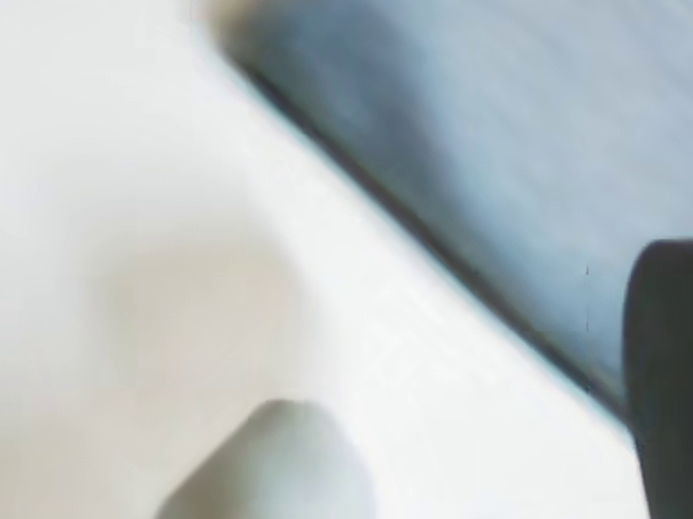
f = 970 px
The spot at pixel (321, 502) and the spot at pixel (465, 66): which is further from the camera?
The spot at pixel (465, 66).
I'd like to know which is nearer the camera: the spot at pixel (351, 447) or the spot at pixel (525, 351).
The spot at pixel (351, 447).
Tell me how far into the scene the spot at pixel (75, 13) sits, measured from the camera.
6.4 inches.
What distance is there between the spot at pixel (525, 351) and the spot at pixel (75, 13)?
3.8 inches.
